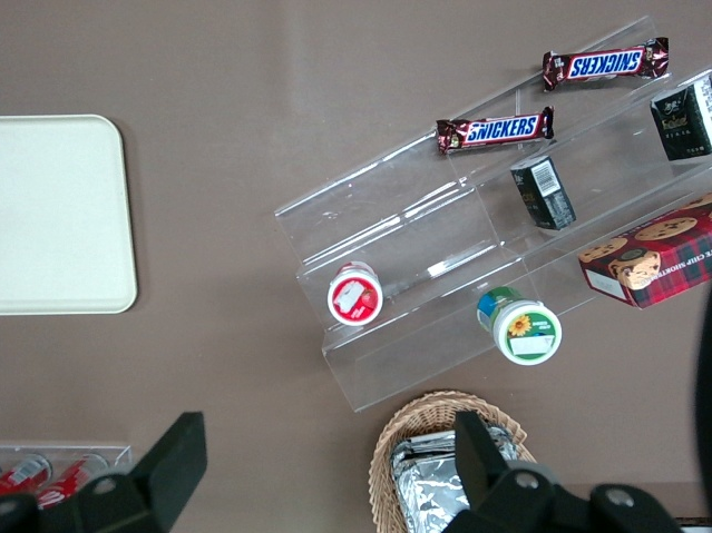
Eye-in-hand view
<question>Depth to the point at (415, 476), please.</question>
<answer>Roughly 54.3cm from the viewpoint.</answer>
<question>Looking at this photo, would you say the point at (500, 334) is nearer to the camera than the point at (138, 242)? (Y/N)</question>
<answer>Y</answer>
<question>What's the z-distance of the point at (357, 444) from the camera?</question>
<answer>62.6cm.</answer>
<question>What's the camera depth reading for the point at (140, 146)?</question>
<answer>It's roughly 55.8cm from the lens.</answer>
